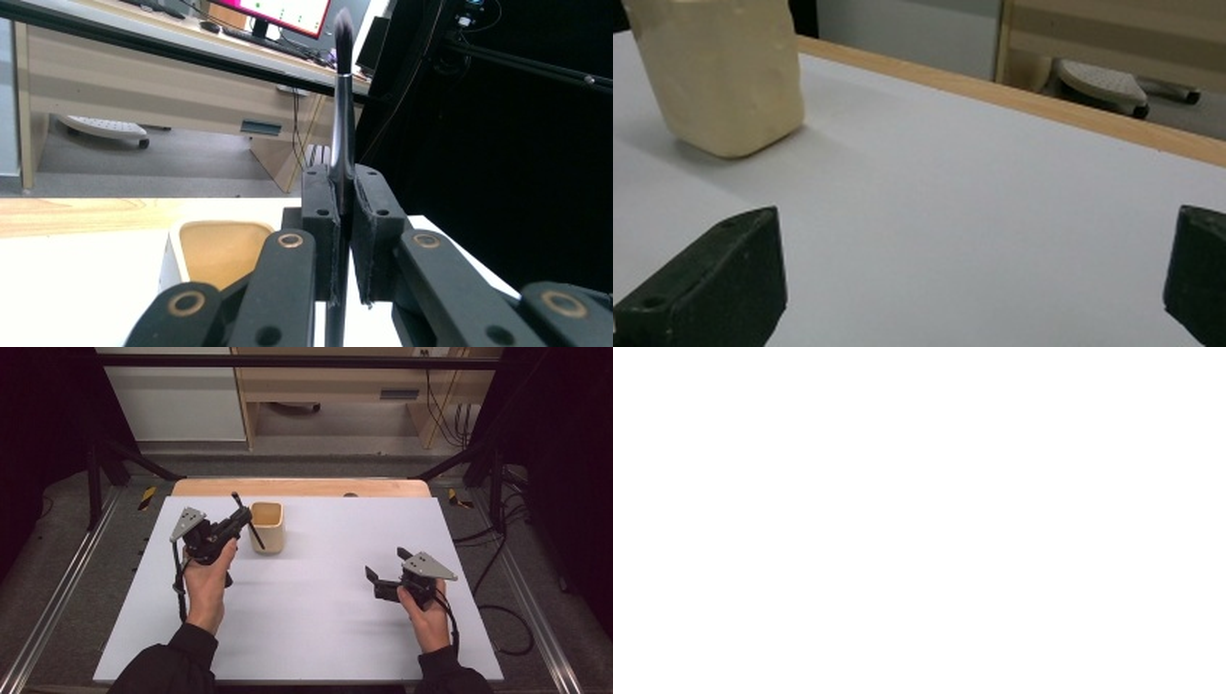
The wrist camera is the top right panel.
Which object has the greater depth, the spot at pixel (813, 11) or the cup at (716, 56)?
Options: the cup at (716, 56) | the spot at pixel (813, 11)
the spot at pixel (813, 11)
Which object has the greater depth, the spot at pixel (841, 123) or the spot at pixel (955, 288)?
Options: the spot at pixel (841, 123) | the spot at pixel (955, 288)
the spot at pixel (841, 123)
Which object has the greater depth, the spot at pixel (1089, 6) or the spot at pixel (1124, 201)?
Options: the spot at pixel (1089, 6) | the spot at pixel (1124, 201)
the spot at pixel (1089, 6)
Which object has the greater depth, the spot at pixel (719, 140) or the spot at pixel (700, 1)?
Options: the spot at pixel (719, 140) | the spot at pixel (700, 1)
the spot at pixel (719, 140)
Can you measure the spot at pixel (1089, 6) to the cup at (716, 56)?
Options: 3821 millimetres | 1834 millimetres | 1271 millimetres | 2647 millimetres
1271 millimetres
distance from the spot at pixel (719, 140) to the spot at pixel (1124, 201)?
Options: 33 millimetres | 274 millimetres | 136 millimetres | 67 millimetres
274 millimetres
